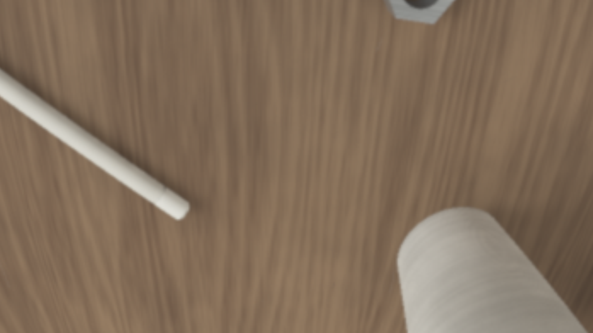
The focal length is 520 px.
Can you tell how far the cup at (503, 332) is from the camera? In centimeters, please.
16.7 centimeters
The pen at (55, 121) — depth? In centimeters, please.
20.0 centimeters
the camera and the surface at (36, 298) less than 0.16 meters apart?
no
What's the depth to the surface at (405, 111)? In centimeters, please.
21.9 centimeters
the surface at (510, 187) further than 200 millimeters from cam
yes
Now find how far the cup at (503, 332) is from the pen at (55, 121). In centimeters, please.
19.1 centimeters
